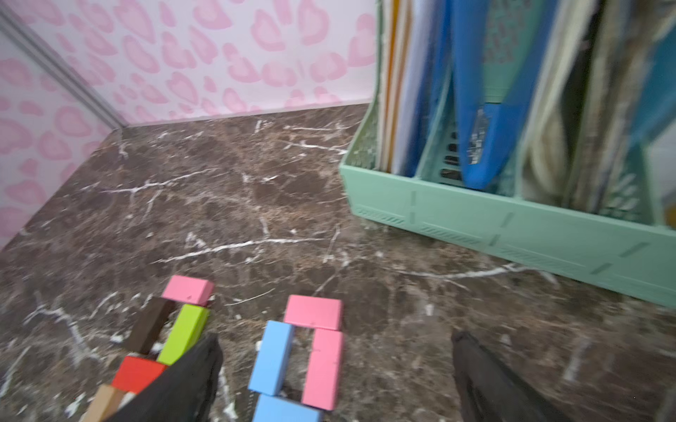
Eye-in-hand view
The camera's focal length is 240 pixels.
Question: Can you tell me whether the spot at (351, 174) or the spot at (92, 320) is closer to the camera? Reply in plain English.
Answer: Should be the spot at (351, 174).

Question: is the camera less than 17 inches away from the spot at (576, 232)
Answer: Yep.

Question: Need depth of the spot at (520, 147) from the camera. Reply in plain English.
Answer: I'd say 8.7 inches.

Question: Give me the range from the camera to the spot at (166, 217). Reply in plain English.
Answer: 16.4 inches, roughly.

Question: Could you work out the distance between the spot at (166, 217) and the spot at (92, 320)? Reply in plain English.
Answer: 6.5 inches

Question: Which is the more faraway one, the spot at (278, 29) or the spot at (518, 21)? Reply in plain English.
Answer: That's the spot at (278, 29).

